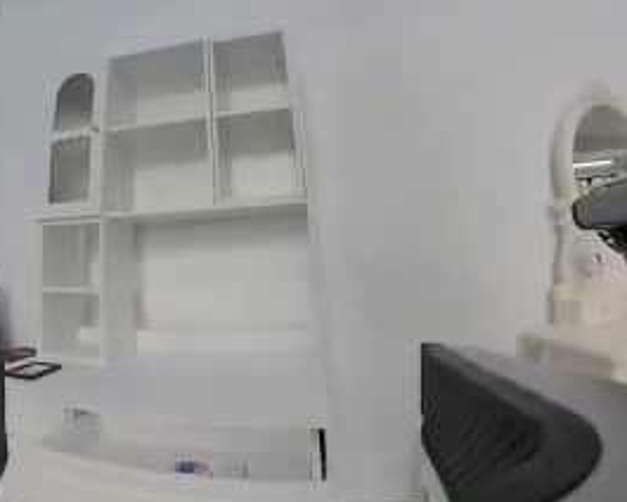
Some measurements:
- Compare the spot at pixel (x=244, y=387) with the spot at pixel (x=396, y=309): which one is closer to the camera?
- The spot at pixel (x=244, y=387), by the look of it.
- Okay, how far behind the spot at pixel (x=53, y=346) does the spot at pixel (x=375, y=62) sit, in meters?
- It's 0.26 m farther away.
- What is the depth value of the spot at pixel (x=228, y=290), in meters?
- About 1.35 m from the camera.
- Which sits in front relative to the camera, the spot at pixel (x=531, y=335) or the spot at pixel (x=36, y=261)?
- Pretty sure it's the spot at pixel (x=36, y=261).
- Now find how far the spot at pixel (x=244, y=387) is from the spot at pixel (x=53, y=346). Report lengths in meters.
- approx 0.77 m
